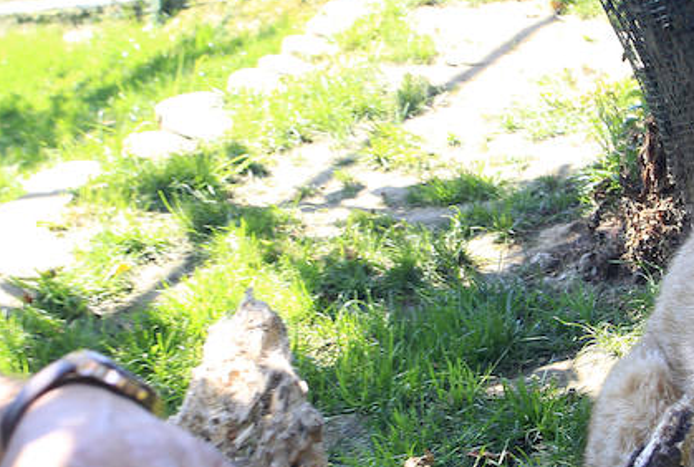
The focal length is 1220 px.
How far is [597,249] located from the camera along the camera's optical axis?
18.3 feet

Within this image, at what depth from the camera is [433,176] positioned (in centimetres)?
681

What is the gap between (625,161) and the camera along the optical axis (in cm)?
564

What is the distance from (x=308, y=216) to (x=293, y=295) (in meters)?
1.10

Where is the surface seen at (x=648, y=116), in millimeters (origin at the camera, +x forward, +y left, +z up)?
(5462, -1359, 527)

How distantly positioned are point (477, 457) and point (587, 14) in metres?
4.78

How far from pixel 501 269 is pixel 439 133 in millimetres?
1862

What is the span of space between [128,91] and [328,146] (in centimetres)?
270

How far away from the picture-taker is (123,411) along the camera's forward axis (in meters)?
1.66

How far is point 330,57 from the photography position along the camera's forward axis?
29.2 feet

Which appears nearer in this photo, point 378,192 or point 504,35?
point 378,192

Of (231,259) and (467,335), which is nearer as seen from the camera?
(467,335)

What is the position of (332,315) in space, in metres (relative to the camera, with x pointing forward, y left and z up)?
(5.54, 0.07, -0.37)

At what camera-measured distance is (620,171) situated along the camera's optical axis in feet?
18.5

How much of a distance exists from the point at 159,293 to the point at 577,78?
3039 mm

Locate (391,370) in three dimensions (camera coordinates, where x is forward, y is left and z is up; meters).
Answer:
(4.95, -0.18, -0.56)

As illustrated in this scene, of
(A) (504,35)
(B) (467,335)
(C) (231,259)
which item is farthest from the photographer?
(A) (504,35)

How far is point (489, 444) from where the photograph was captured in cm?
440

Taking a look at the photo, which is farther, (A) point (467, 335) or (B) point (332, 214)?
(B) point (332, 214)

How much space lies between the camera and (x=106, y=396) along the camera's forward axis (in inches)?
68.3

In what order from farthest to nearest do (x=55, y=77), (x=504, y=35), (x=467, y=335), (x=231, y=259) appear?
(x=55, y=77), (x=504, y=35), (x=231, y=259), (x=467, y=335)

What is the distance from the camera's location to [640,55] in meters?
5.13

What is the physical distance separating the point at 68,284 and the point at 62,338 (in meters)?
0.53
